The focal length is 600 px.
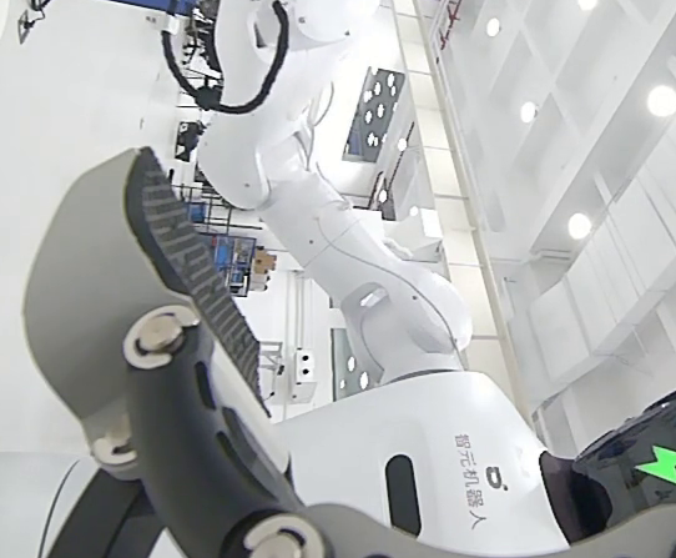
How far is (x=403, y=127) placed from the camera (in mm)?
8082

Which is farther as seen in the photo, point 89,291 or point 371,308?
point 371,308

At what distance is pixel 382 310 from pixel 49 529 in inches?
13.55

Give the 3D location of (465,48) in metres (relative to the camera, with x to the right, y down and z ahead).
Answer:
(1.766, -3.319, 8.209)

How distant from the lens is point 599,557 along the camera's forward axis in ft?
0.20

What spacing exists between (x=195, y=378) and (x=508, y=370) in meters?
7.36

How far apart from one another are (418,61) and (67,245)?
27.738 feet

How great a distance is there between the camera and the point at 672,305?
5.49 meters

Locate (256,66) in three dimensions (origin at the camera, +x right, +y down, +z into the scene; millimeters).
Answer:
(-61, -154, 445)

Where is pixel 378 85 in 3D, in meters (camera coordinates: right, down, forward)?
(0.484, -2.557, 7.869)

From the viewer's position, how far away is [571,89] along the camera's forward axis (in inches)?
250.66

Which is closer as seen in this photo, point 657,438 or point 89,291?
point 89,291

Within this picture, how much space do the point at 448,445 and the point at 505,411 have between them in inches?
4.14

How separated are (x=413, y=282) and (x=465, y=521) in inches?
10.79

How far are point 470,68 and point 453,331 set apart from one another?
26.928 feet

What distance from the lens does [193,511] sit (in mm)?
75

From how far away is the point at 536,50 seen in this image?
22.458 ft

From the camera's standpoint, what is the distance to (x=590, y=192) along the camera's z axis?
634.5 centimetres

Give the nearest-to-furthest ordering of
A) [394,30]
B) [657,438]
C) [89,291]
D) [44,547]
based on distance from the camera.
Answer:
[89,291] < [44,547] < [657,438] < [394,30]

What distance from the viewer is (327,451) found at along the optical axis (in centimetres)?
57.6

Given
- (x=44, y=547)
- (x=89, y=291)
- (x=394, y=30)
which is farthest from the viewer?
(x=394, y=30)

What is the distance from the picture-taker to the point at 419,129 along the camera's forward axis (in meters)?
7.86

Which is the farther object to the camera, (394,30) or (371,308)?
(394,30)
